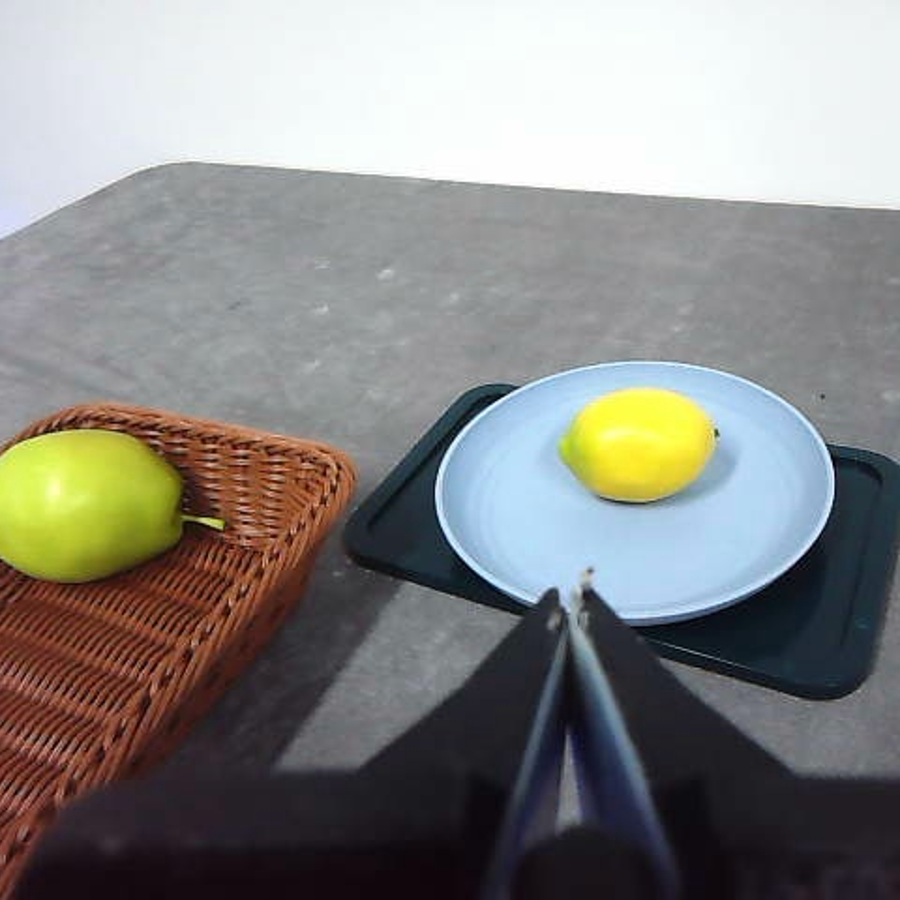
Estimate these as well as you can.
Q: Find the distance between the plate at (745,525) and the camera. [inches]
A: 16.4 in from the camera.
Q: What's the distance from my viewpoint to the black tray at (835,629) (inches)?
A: The camera is 14.5 in from the black tray at (835,629).
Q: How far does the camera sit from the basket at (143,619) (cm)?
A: About 40.8 cm from the camera.
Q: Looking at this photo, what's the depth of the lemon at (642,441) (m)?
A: The lemon at (642,441) sits about 0.405 m away.
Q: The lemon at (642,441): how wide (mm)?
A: 65 mm wide.
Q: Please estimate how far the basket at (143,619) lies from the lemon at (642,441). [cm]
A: My estimate is 25.4 cm.
